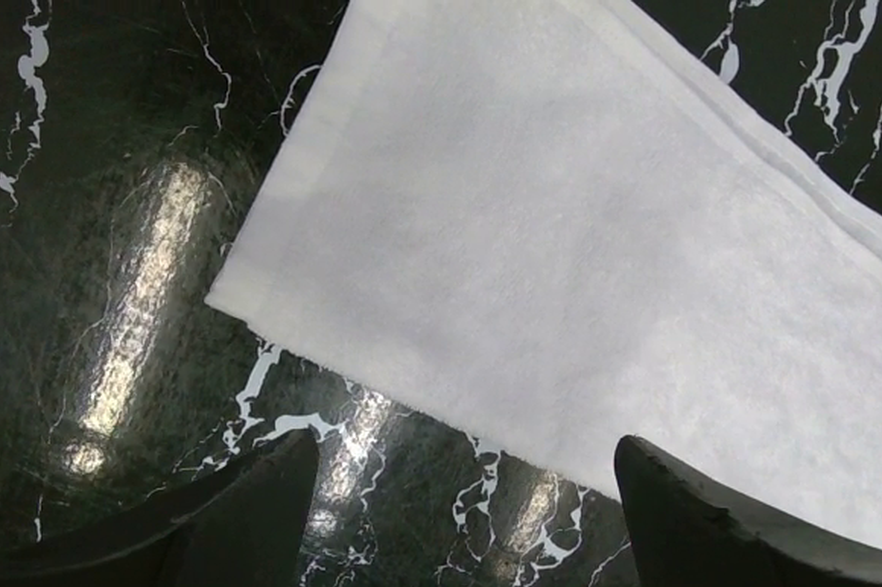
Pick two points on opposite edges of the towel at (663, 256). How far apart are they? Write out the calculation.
Actual span ≈ 18.4 cm
Endpoints: (562, 474), (737, 97)
Span in the image = √((737 − 562)² + (474 − 97)²) = 416 px
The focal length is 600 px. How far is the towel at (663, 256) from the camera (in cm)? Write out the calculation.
Depth = focal length × actual span / span in the image = 600 × 18.4 / 416 = 26.5 cm
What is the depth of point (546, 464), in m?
0.276
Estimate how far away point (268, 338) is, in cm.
23.1
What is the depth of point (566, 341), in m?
0.261
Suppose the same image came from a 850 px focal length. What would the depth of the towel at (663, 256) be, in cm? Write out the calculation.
Depth = focal length × actual span / span in the image = 850 × 18.4 / 416 = 37.6 cm
